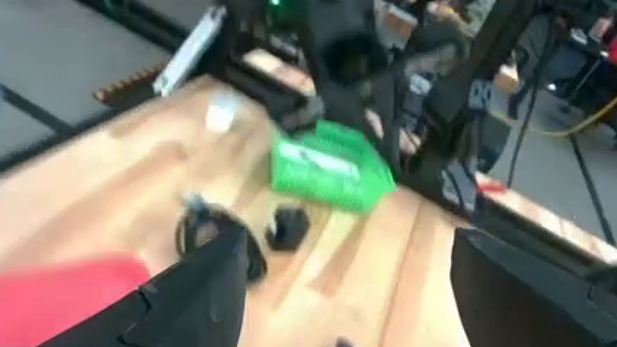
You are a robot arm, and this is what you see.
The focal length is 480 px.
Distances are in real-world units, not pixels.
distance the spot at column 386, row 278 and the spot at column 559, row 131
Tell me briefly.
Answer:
It comes to 401.8 cm.
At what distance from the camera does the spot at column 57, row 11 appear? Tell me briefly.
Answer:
The depth is 252.4 cm.
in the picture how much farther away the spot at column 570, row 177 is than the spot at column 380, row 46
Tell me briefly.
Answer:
287.5 cm more distance.
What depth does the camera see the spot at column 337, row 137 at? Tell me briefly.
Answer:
Depth: 65.0 cm.
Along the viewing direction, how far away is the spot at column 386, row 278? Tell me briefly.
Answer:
Looks like 53.6 cm.
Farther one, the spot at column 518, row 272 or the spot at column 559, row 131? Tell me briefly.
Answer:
The farther one is the spot at column 559, row 131.
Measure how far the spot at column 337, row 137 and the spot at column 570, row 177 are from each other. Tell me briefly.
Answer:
318.6 cm
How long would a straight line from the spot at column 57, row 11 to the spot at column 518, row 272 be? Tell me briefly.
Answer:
I'd say 292.6 cm.
